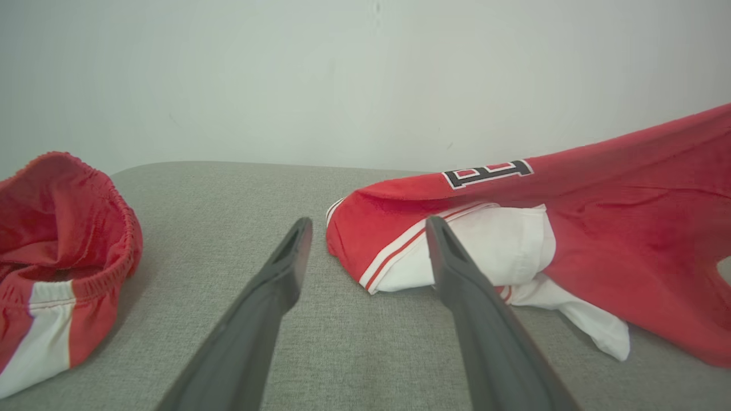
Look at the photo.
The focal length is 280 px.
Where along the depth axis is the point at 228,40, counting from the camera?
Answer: 20.7in
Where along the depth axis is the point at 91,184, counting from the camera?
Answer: 7.9in
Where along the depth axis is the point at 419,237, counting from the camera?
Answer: 8.8in
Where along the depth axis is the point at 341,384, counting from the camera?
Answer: 7.0in
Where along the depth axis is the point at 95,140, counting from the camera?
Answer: 23.6in
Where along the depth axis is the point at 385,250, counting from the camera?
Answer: 9.0in
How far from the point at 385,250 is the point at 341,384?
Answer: 4.0in
